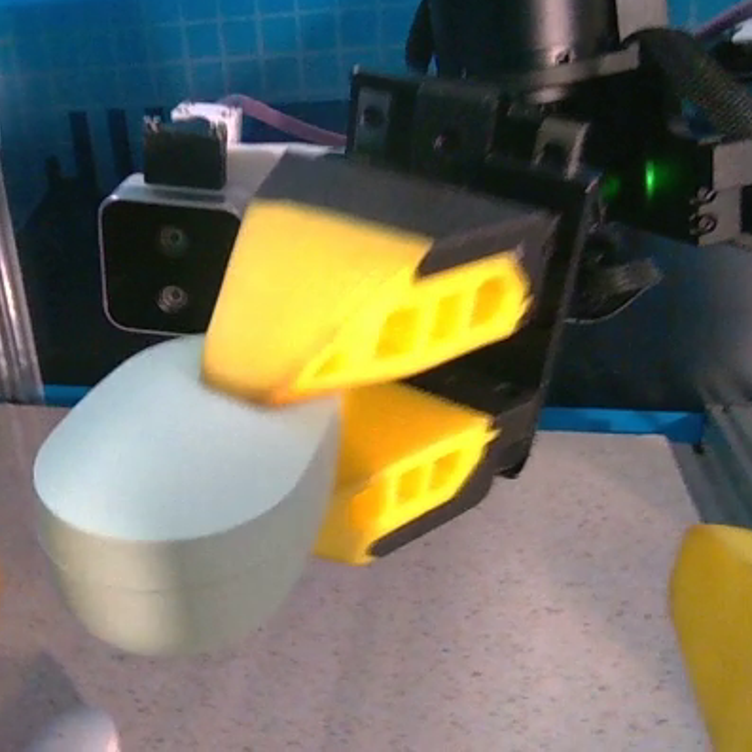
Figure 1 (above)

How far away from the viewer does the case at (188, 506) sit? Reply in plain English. Maybe 9.5 cm.
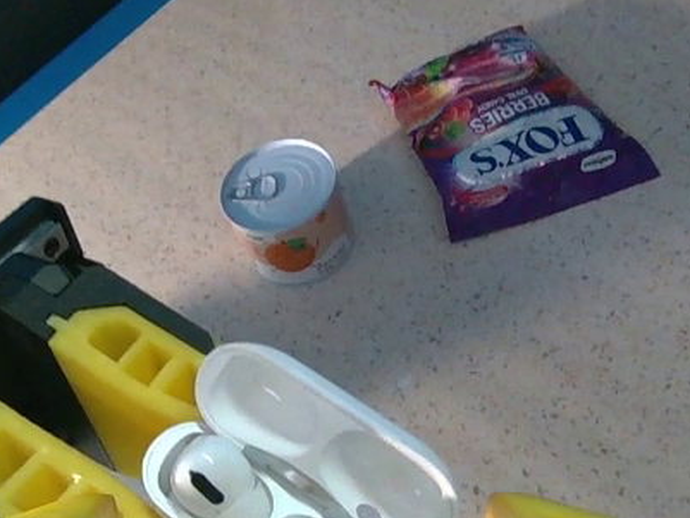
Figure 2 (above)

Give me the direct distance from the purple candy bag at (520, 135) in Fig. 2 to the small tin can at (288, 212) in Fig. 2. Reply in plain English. Roughly 15.7 cm.
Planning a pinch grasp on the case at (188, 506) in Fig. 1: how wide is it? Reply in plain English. It measures about 4.2 cm.
